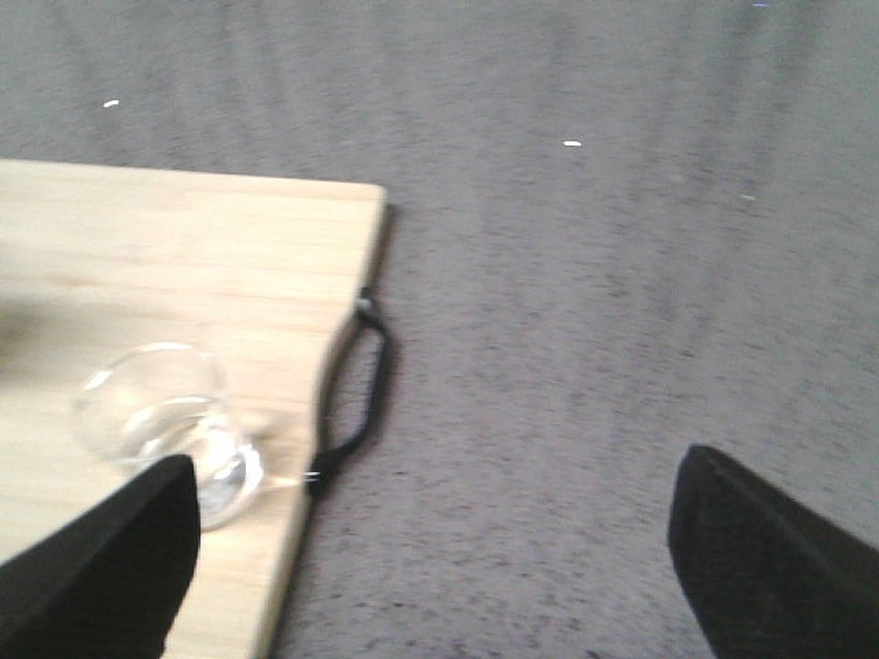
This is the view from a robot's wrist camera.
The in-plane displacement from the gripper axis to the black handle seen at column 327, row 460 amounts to 4.8 cm to the left and 8.5 cm down.
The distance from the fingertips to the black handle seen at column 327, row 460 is 17.5 cm.
